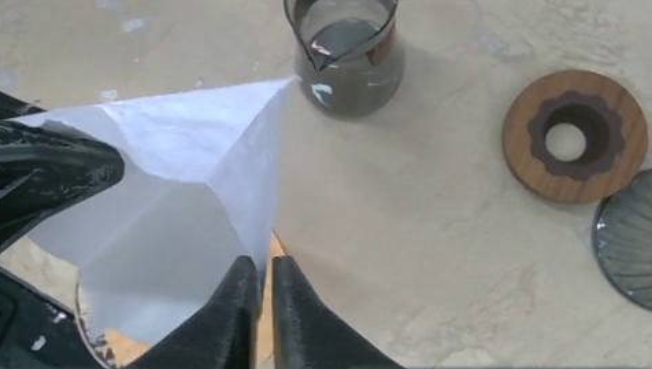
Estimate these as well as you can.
### How far is point (x=489, y=270) to point (x=570, y=224)?
[A] 7 centimeters
[B] 3 centimeters
[C] 14 centimeters
A

### How far is point (x=645, y=93) to point (x=485, y=81)?
[A] 12 centimeters
[B] 6 centimeters
A

### How far is point (x=575, y=132) to point (x=386, y=11)?
[A] 7 centimeters
[B] 11 centimeters
[C] 4 centimeters
[D] 19 centimeters
D

### Does point (x=485, y=81) sit beyond the 20 centimeters mark from the camera?
[A] No
[B] Yes
B

### Check which of point (x=645, y=93) and point (x=386, y=11) is farther from the camera.
[A] point (x=386, y=11)
[B] point (x=645, y=93)
B

### From the camera, how far is point (x=575, y=132)?
[A] 48 centimeters
[B] 87 centimeters
A

### How far does point (x=160, y=70) lie from the point of view of this shot?
[A] 105 centimeters
[B] 74 centimeters
[C] 150 centimeters
[D] 52 centimeters
D

